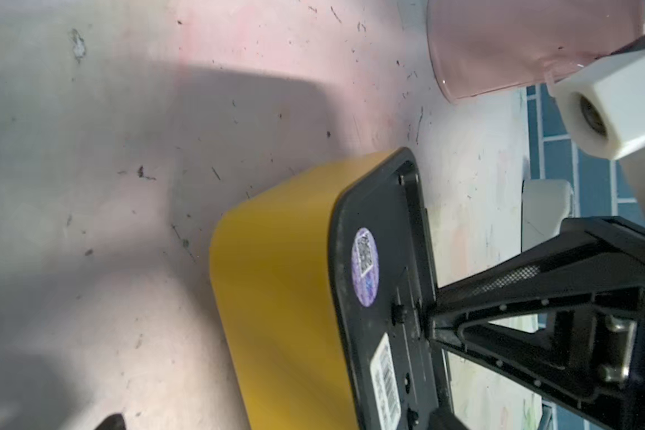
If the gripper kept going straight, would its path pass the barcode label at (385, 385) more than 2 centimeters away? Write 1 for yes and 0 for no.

1

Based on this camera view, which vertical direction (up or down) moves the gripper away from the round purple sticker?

down

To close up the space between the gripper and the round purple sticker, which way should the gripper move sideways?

right

